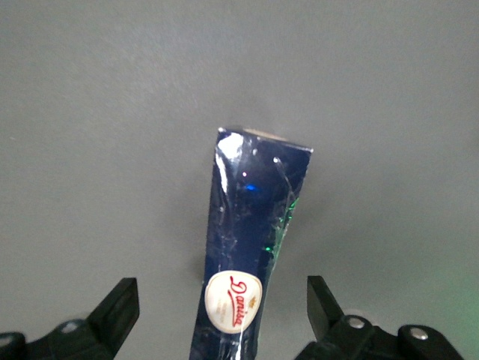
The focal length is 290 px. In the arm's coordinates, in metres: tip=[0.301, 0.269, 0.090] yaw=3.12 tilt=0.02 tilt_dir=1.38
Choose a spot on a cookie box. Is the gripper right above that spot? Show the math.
Cookie box: pixel (251, 247)
Spot straight below the gripper: (220, 277)
Gap right in the image ≈ 0.018 m
Gap up in the image ≈ 0.022 m
Image right, in the arm's axes = (cos(yaw), sin(yaw)) = (cos(3.12), sin(3.12)) = (-1.000, 0.022)
Image up, in the arm's axes = (-sin(yaw), cos(yaw)) = (-0.022, -1.000)
Move = gap right × image right + gap up × image up = 0.018 × (-1.000, 0.022) + 0.022 × (-0.022, -1.000) = (-0.018, -0.022) m
Target = tip + move = (0.301, 0.269) + (-0.018, -0.022) = (0.283, 0.247) m
Length of the move = √((-0.018)² + (-0.022)²) = 0.028 m
Lined up (within 0.02 m)? 0.028 ≥ 0.02, so no
